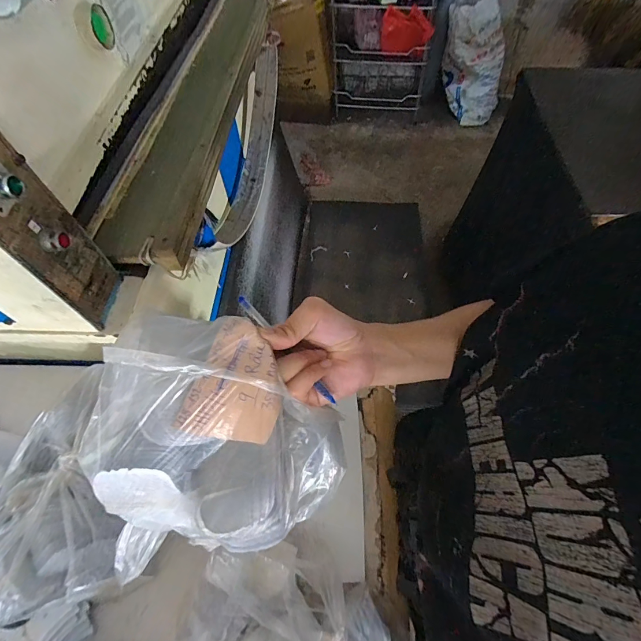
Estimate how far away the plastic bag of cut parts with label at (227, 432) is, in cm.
29.6
